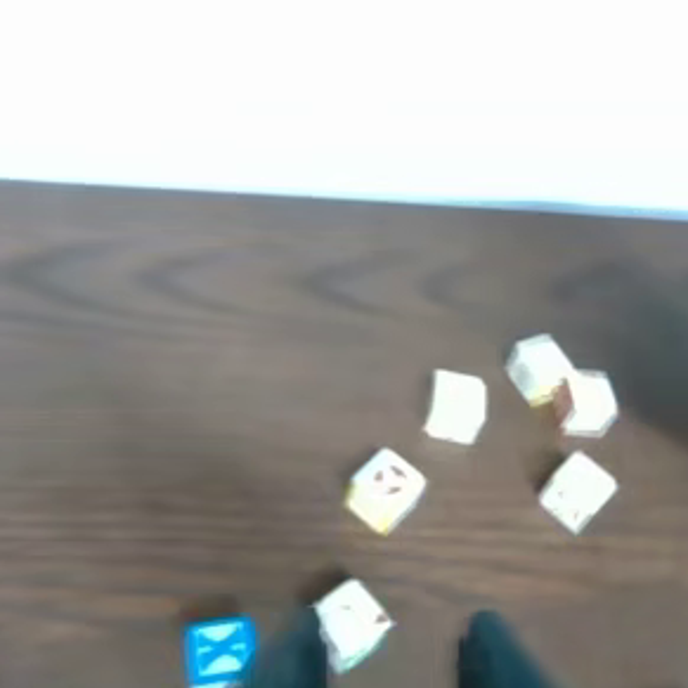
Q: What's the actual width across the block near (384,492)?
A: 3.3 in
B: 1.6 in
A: B
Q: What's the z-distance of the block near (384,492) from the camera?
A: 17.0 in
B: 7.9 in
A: A
